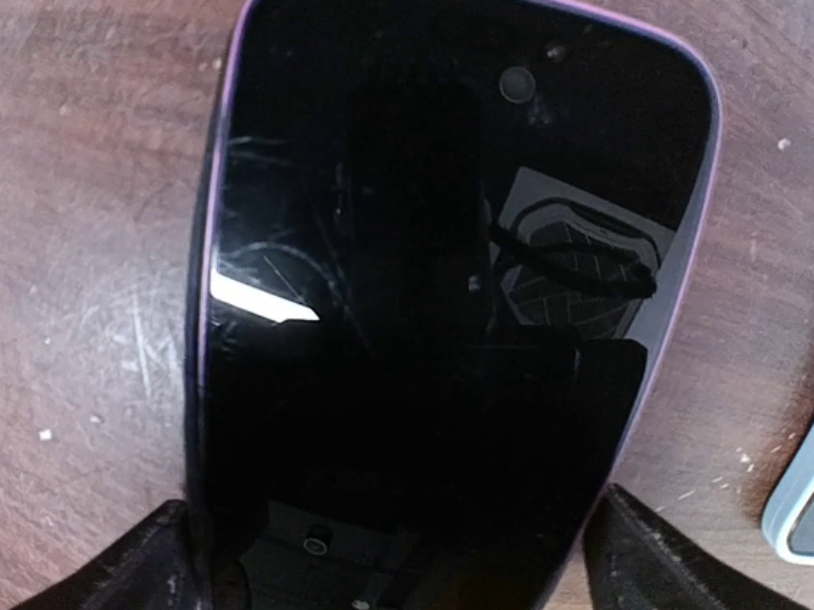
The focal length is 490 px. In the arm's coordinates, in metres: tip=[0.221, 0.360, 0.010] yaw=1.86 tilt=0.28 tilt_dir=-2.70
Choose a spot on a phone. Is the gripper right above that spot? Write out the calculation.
Phone: at (460, 167)
Spot straight below the gripper: (394, 524)
Error right in the picture: about 0.013 m
Error up in the picture: about 0.071 m
Picture right, in the arm's axes = (cos(yaw), sin(yaw)) = (cos(1.86), sin(1.86)) = (-0.285, 0.958)
Picture up, in the arm's axes = (-sin(yaw), cos(yaw)) = (-0.958, -0.285)
Move = error right * picture right + error up * picture up = 0.013 * (-0.285, 0.958) + 0.071 * (-0.958, -0.285) = (-0.072, -0.008) m
New position = tip + move = (0.221, 0.360) + (-0.072, -0.008) = (0.149, 0.352) m
Distance to move = sqrt((-0.072)^2 + (-0.008)^2) = 0.072 m
Lined up (within 0.02 m)? 0.072 >= 0.02, so no
